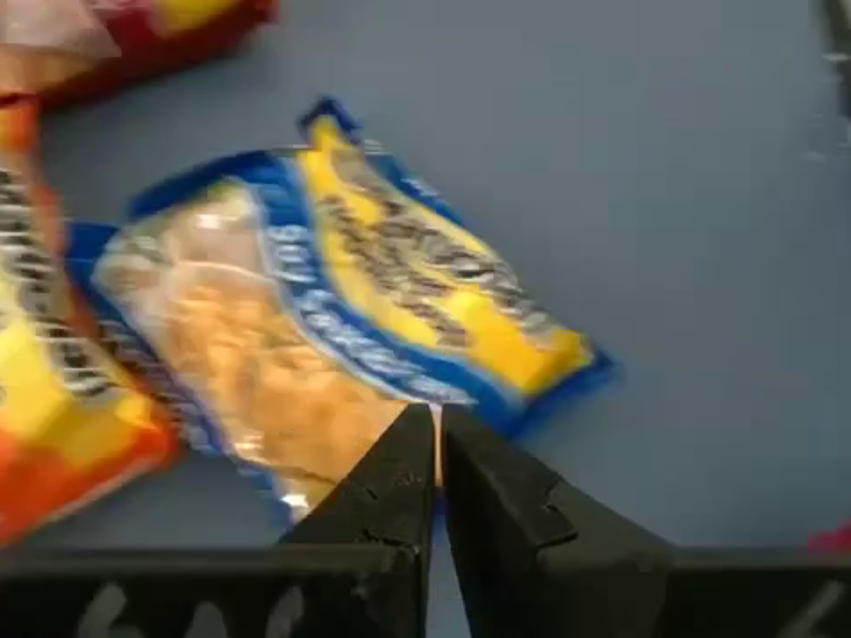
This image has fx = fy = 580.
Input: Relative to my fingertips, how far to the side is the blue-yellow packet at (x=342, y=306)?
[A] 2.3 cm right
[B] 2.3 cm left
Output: [B] 2.3 cm left
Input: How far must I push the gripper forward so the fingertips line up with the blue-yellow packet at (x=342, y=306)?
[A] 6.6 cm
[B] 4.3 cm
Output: [A] 6.6 cm
